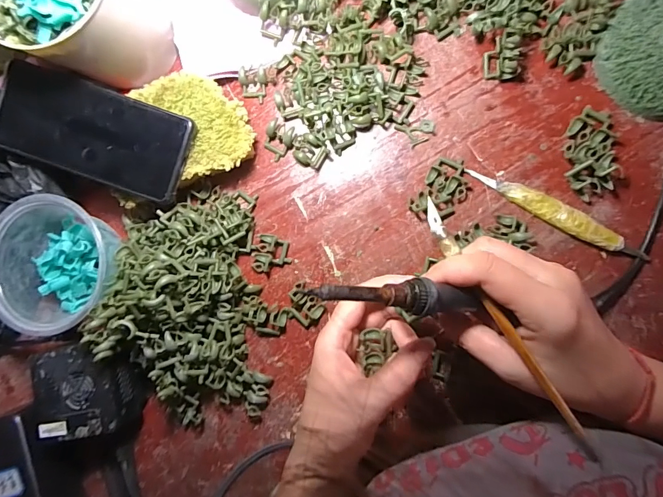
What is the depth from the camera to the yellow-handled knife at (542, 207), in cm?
32.2
